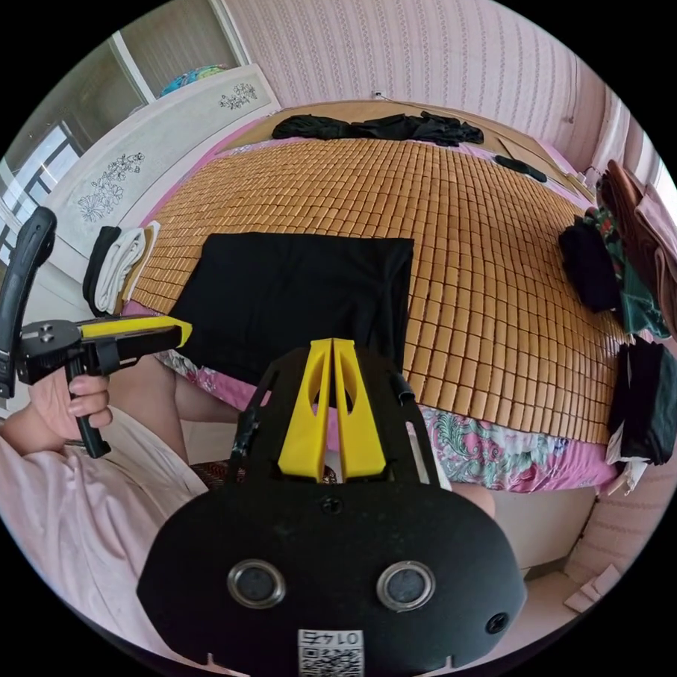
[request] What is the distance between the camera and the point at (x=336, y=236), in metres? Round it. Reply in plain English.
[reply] The z-distance from the camera to the point at (x=336, y=236) is 0.35 m.
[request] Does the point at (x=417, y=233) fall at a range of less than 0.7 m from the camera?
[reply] Yes.
